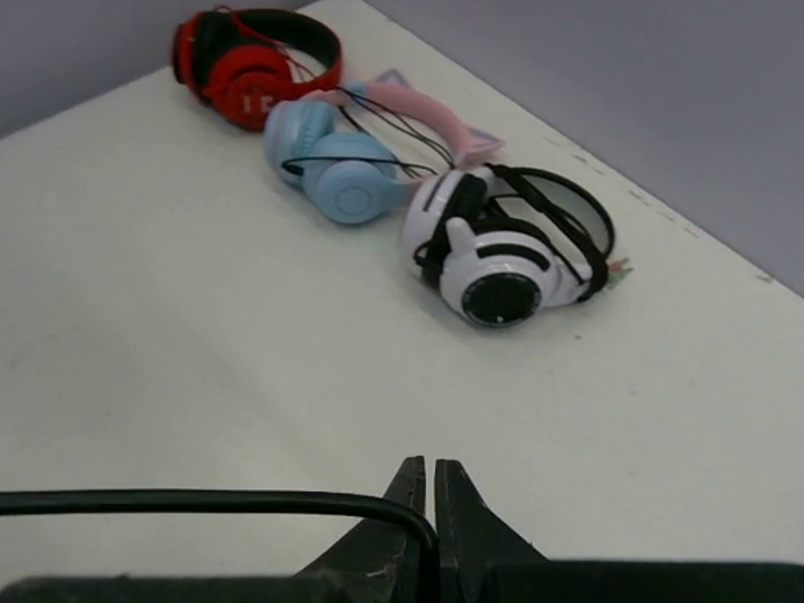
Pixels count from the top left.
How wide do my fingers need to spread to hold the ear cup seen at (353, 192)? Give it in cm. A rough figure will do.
The ear cup seen at (353, 192): about 8 cm.
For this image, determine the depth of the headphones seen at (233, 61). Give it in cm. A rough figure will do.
Depth: 59 cm.
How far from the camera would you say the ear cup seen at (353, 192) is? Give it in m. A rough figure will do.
Looks like 0.55 m.
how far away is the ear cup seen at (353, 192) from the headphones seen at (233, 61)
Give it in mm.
Roughly 188 mm in a straight line.
